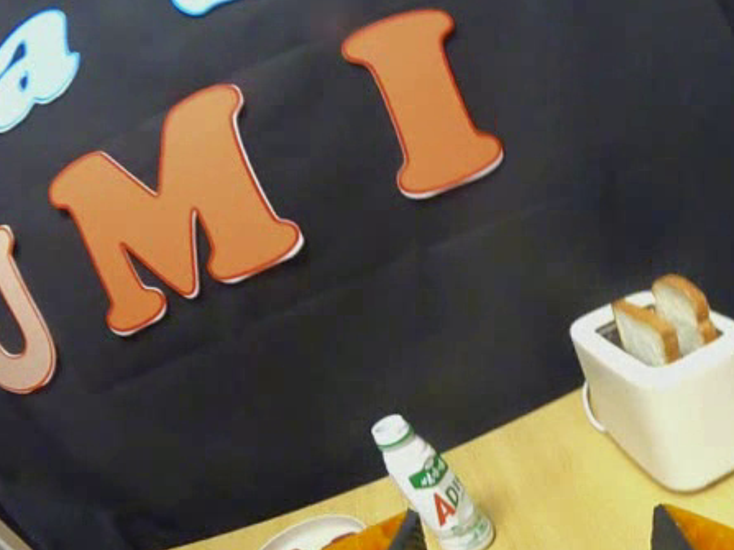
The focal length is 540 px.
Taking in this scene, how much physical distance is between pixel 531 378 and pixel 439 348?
16.1 centimetres

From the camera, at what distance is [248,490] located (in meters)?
0.87

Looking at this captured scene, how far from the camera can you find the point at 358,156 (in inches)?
29.31

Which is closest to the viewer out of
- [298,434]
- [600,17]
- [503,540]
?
[503,540]

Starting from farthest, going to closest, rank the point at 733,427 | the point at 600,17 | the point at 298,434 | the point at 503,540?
the point at 298,434, the point at 600,17, the point at 503,540, the point at 733,427

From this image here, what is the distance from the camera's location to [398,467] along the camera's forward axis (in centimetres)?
47.3

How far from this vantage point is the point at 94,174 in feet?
2.51

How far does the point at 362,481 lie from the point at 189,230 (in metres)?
0.54

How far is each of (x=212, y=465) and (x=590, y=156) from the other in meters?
0.86

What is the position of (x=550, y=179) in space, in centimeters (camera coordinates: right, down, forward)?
(26.8, -16.4, 73.6)

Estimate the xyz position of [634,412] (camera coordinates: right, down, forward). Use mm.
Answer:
(237, 146, 418)

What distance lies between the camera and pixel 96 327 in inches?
32.26

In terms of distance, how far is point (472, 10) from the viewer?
0.69m

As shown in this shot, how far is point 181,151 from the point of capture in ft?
2.47

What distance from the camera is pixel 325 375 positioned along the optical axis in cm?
81.2

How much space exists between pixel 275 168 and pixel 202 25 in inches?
11.82

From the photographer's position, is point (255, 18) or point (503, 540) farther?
point (255, 18)

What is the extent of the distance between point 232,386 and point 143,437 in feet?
0.78

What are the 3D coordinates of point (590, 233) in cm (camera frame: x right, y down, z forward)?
(33.8, -7.4, 74.8)

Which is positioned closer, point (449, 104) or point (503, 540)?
point (503, 540)

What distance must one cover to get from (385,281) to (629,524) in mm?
503

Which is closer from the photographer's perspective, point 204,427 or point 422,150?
point 422,150

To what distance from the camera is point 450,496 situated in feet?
1.57
